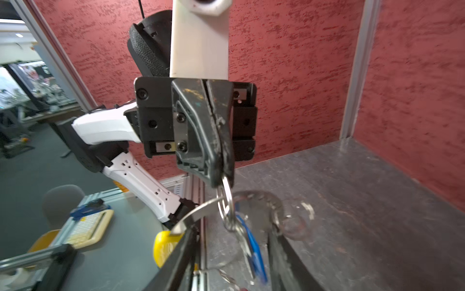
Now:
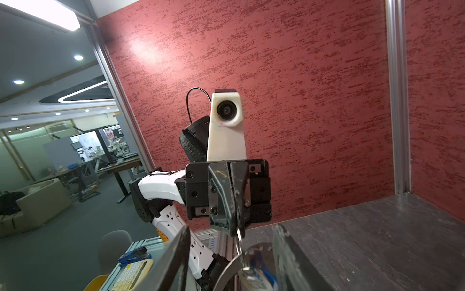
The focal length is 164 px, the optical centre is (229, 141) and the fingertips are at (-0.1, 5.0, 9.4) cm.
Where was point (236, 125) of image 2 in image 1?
[219, 14]
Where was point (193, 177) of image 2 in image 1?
[149, 99]
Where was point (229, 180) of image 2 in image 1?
[207, 103]
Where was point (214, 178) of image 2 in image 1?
[182, 99]
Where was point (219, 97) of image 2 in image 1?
out of view
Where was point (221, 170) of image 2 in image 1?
[193, 88]
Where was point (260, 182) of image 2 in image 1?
[244, 112]
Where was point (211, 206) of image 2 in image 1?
[178, 140]
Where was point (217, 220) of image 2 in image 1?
[187, 160]
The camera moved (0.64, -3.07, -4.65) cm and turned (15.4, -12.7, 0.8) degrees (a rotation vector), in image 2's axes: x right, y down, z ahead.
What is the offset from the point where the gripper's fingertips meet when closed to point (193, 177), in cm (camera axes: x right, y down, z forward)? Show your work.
In image 1: (149, 99)
Lens distortion: small, but non-square pixels can throw off triangulation
Depth ≈ 18.4 cm
Right of the camera ≈ -4.0 cm
Down from the camera ≈ 3.8 cm
Offset = (right, down, depth) − fingertips = (-4.0, 3.8, 18.4) − (-0.1, 5.0, 9.4) = (-3.9, -1.2, 9.0) cm
Between the fingers? no
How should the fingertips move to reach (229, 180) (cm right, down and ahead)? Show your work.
In image 1: (207, 103)
Lens distortion: small, but non-square pixels can throw off triangulation
Depth ≈ 15.1 cm
Right of the camera ≈ 0.0 cm
Down from the camera ≈ 3.3 cm
Offset = (right, down, depth) − fingertips = (0.0, 3.3, 15.1) − (-0.1, 5.0, 9.4) = (0.1, -1.7, 5.7) cm
Between the fingers? no
